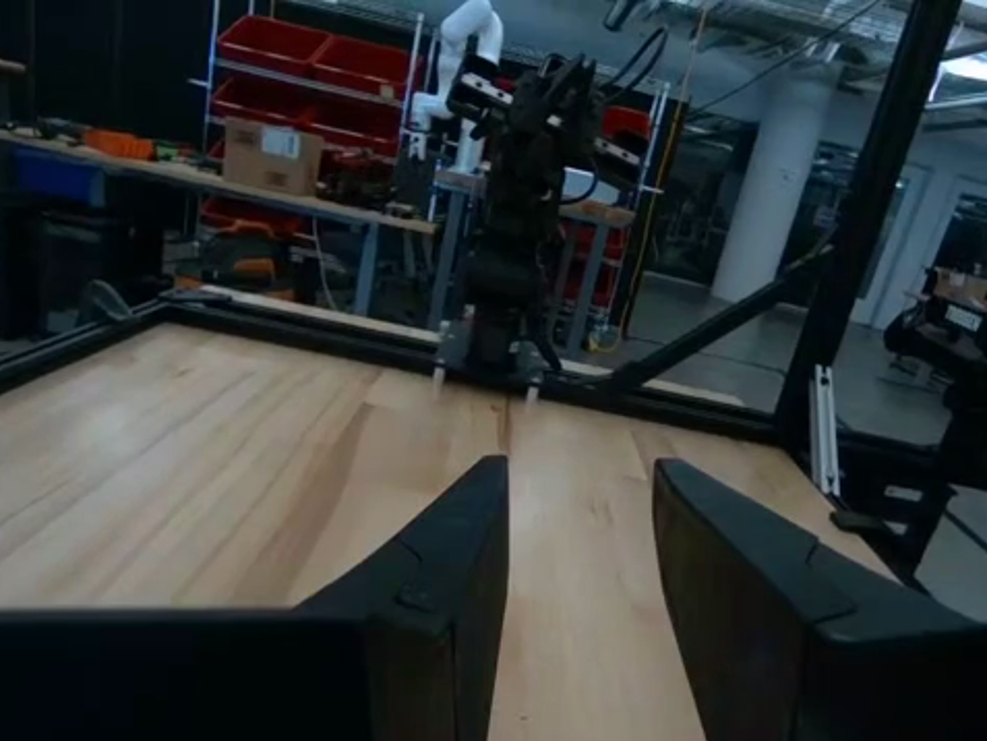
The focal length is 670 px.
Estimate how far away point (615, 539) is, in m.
0.508
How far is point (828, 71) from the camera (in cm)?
506.1
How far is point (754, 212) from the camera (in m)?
5.242
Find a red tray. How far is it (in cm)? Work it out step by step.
Position in the image: (263, 42)
Endpoints: (224, 33), (314, 55)
Size in pixels = sqrt((314 - 224)^2 + (55 - 33)^2) = 93 px
Physical size ≈ 52.1 cm
Depth = focal length * physical size / size in pixels = 670 * 52.1 / 93 = 375.3 cm
